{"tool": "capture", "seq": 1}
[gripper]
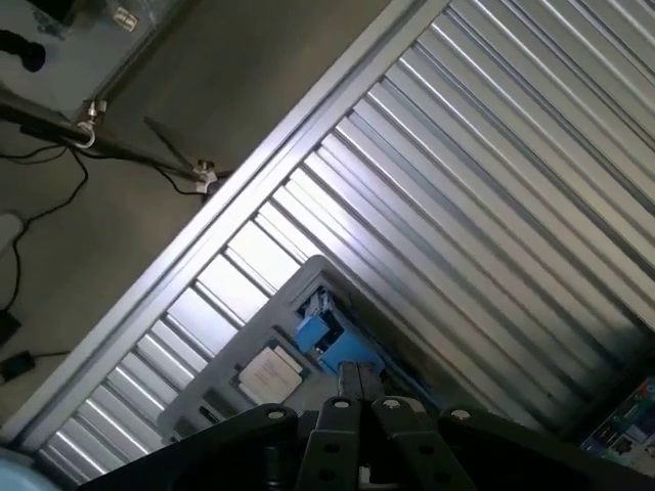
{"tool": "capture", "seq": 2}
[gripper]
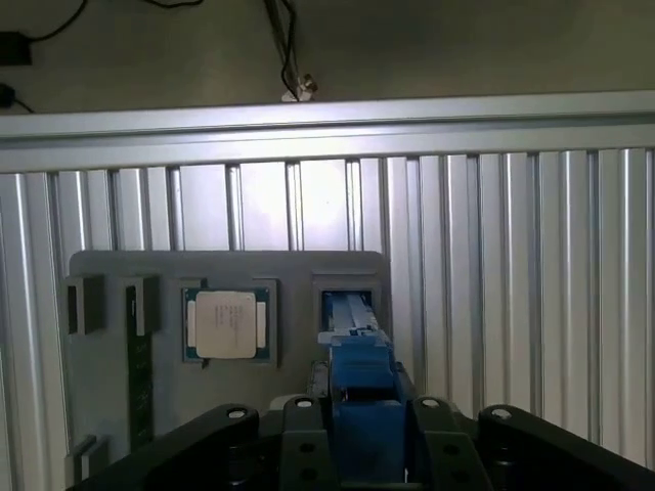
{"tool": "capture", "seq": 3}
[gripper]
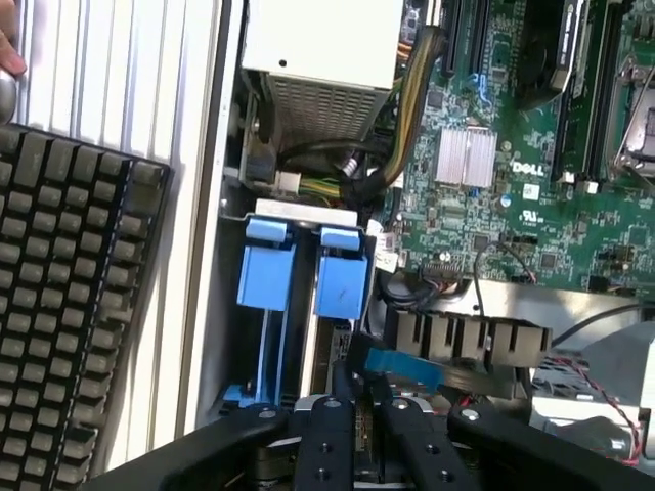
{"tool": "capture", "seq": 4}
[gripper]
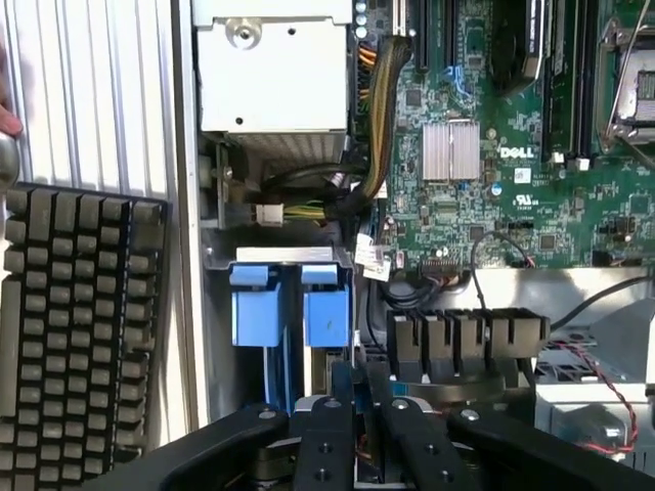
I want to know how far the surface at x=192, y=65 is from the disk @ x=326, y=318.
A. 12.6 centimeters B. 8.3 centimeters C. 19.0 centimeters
A
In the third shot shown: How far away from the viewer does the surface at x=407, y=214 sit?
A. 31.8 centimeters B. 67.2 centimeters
A
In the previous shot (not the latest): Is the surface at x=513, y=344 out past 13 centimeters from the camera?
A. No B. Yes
B
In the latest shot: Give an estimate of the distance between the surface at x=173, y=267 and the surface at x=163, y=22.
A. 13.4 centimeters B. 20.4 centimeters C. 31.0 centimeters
B
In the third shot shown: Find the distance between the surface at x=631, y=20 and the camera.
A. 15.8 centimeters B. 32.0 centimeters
B
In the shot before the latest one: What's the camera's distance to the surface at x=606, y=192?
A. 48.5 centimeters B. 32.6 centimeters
B
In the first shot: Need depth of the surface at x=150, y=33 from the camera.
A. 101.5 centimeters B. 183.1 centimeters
A
